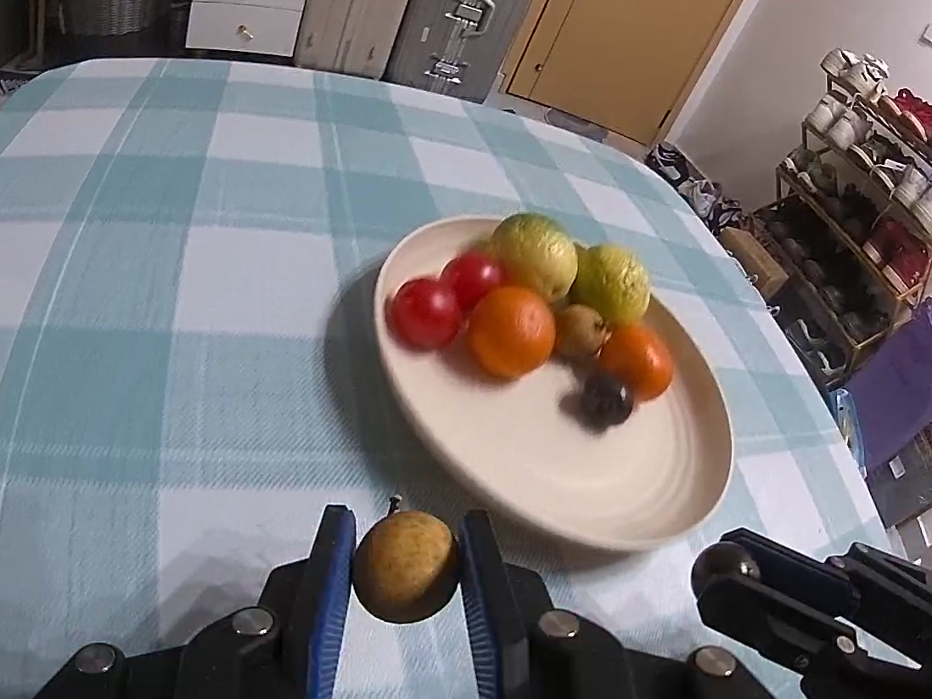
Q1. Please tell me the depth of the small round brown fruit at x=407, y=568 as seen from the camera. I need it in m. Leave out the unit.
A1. 0.106

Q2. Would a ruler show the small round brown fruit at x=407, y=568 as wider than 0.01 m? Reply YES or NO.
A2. YES

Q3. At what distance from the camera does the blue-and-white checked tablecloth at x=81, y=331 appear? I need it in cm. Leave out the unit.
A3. 19.0

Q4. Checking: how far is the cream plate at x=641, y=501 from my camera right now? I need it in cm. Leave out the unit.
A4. 22.1

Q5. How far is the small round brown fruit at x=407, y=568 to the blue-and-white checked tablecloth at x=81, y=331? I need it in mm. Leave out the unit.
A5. 173

